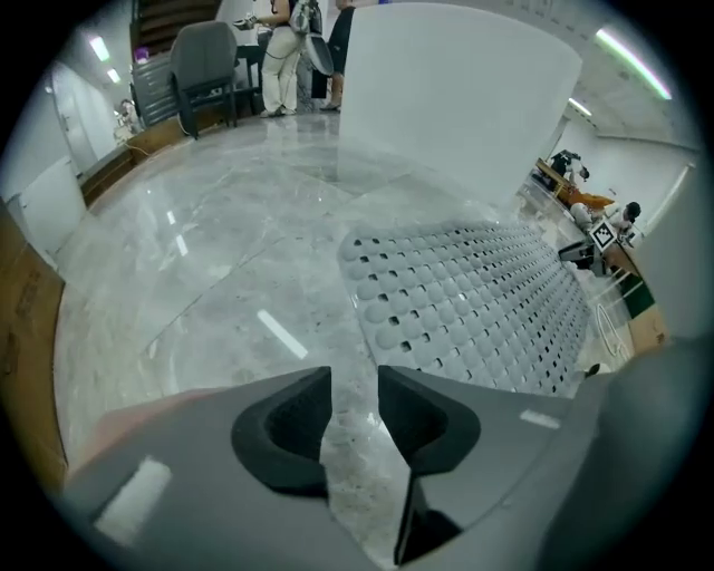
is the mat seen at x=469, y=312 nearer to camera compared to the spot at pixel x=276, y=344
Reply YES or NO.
NO.
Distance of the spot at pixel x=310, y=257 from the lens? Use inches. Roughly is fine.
8 inches.
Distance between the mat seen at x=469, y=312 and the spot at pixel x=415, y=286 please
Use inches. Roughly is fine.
3 inches.
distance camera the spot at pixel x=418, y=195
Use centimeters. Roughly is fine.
34 centimeters.
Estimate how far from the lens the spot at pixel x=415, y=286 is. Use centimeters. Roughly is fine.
20 centimeters.
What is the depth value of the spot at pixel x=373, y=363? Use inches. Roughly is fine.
6 inches.
